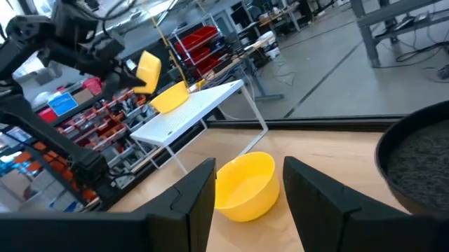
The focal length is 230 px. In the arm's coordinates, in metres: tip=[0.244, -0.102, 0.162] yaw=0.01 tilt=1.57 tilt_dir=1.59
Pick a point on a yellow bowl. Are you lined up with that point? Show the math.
Yellow bowl: at (245, 185)
Going straight down, the gripper lands: below the picture
Error right in the picture ≈ -0.074 m
Error up in the picture ≈ 0.233 m
Picture right, in the arm's axes = (cos(yaw), sin(yaw)) = (cos(0.01), sin(0.01)) = (1.000, 0.010)
Picture up, in the arm's axes = (-sin(yaw), cos(yaw)) = (-0.010, 1.000)
Move = error right × picture right + error up × picture up = -0.074 × (1.000, 0.010) + 0.233 × (-0.010, 1.000) = (-0.076, 0.232) m
New position = tip + move = (0.244, -0.102) + (-0.076, 0.232) = (0.168, 0.130) m
Length of the move = √((-0.076)² + 0.232²) = 0.244 m
Lined up (within 0.02 m)? 0.244 ≥ 0.02, so no
